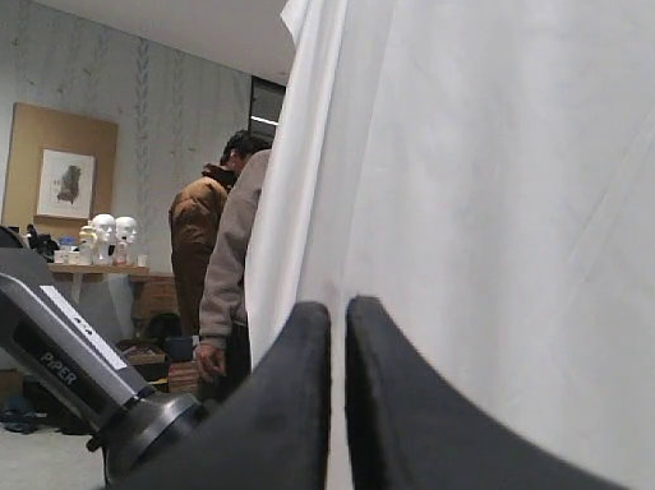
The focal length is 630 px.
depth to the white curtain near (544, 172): 2.6ft.
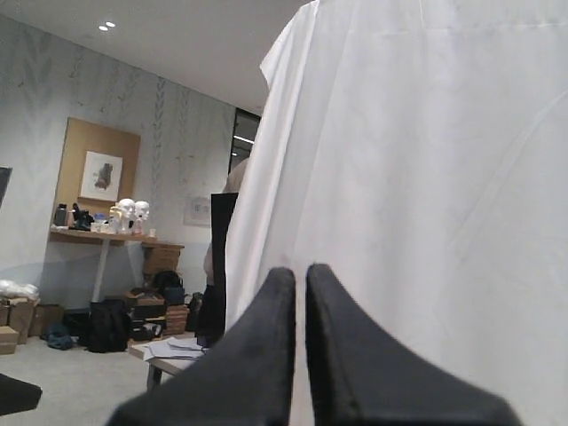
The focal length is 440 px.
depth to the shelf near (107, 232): 15.6ft.
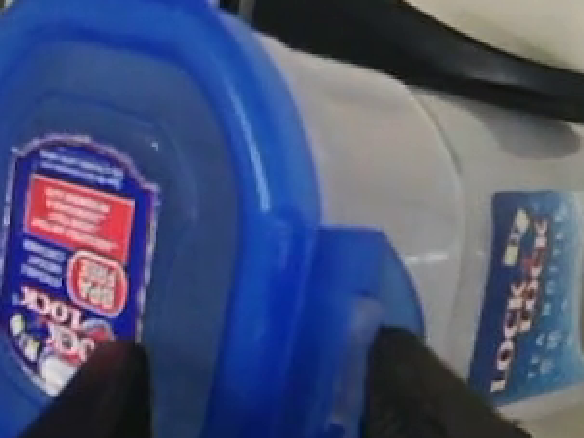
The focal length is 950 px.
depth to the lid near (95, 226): 0.4ft.
